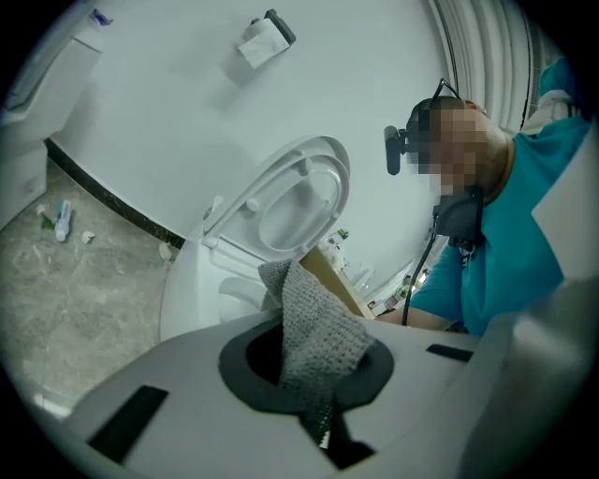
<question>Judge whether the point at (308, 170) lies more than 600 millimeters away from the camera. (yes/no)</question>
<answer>No.</answer>
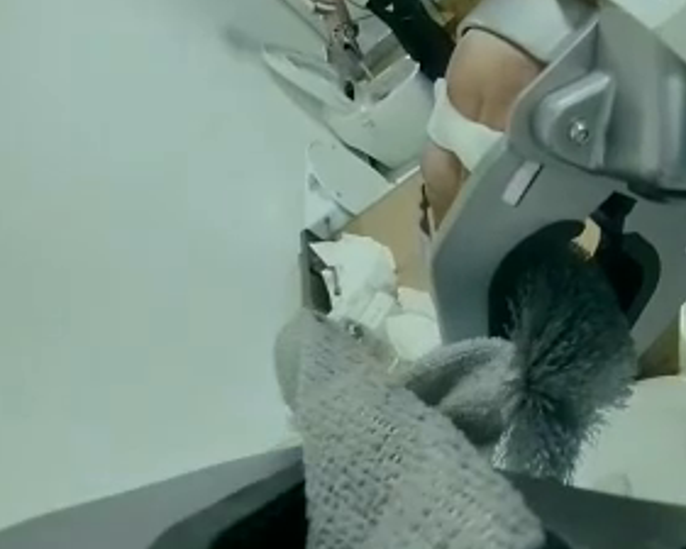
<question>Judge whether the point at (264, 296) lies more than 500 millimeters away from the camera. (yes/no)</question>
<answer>Yes.</answer>
